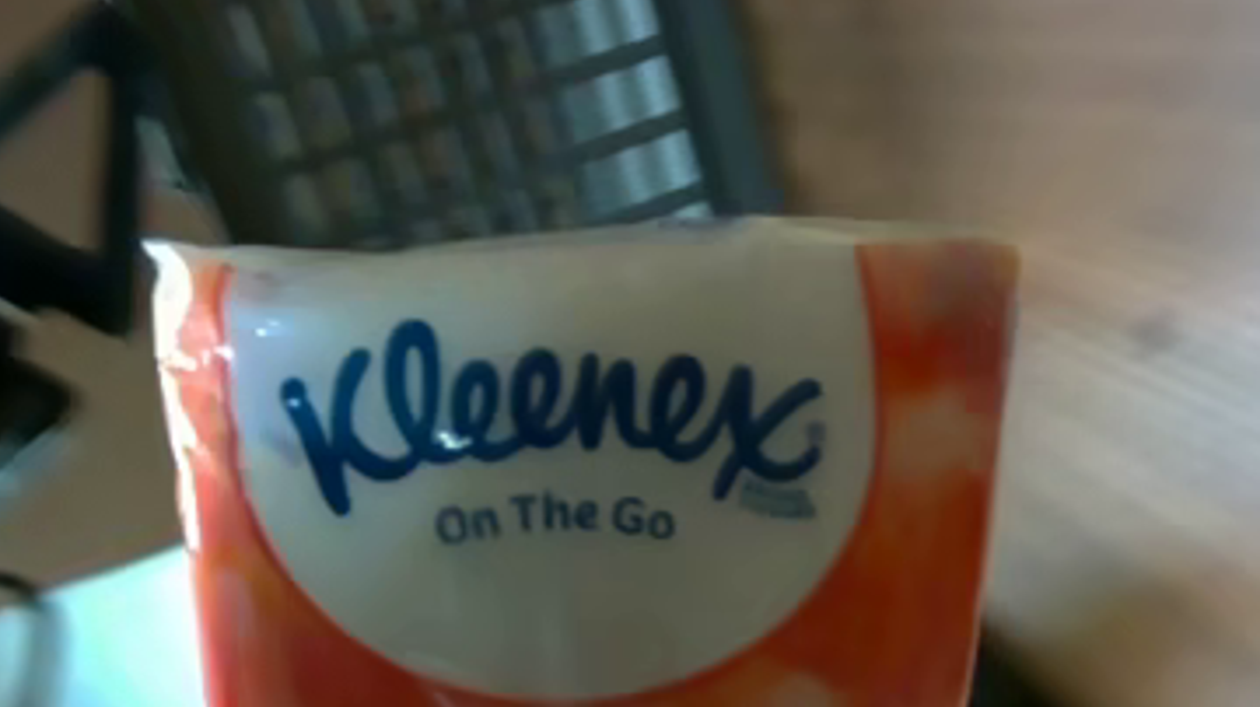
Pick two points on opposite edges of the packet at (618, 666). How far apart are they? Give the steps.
Actual size ≈ 4.6 cm
Edges: (204, 666), (967, 666)
Size in the image = 967 − 204 = 763 px
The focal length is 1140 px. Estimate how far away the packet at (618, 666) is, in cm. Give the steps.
Distance = focal length × actual size / size in the image = 1140 × 4.6 / 763 = 6.9 cm
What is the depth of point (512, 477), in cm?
6.4
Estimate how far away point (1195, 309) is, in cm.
35.1
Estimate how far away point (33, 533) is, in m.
0.914
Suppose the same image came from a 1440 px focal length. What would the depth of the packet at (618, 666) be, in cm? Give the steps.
Distance = focal length × actual size / size in the image = 1440 × 4.6 / 763 = 8.7 cm
